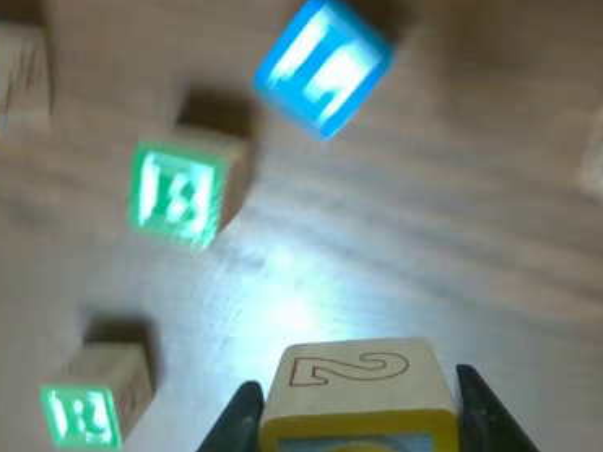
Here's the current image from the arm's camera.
Can you measure the point at [579, 122] to the point at [319, 428] (centimeters)? Return JSON.
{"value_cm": 15.0}
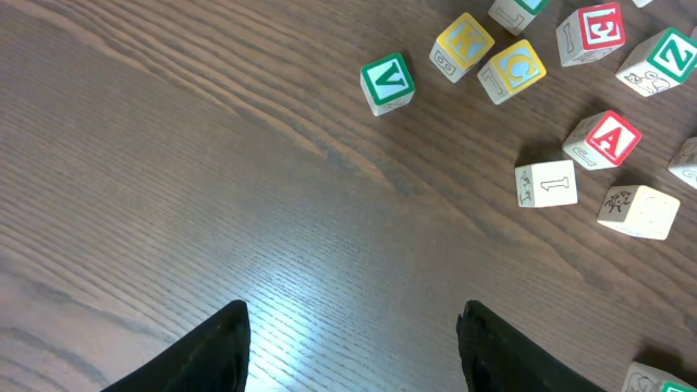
Can you measure the point at [149, 299] to the point at [169, 308] (centimeters)? Return JSON.
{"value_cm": 1.7}
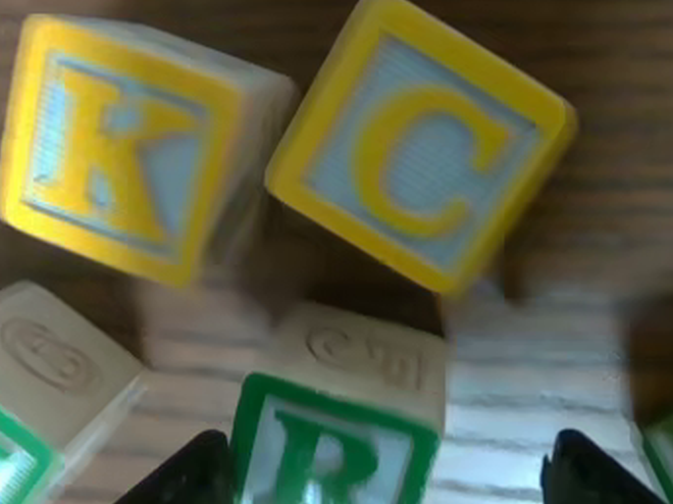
Can you measure the point at [532, 393] to the point at [197, 495] (centimeters)? Return JSON.
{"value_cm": 6.6}
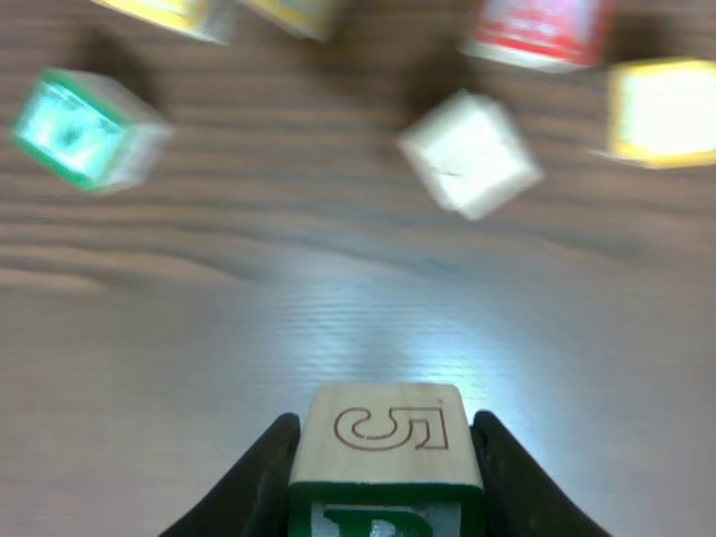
Can you measure the point at [597, 273] to the point at [251, 309] (centimeters)? Return JSON.
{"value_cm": 15.2}
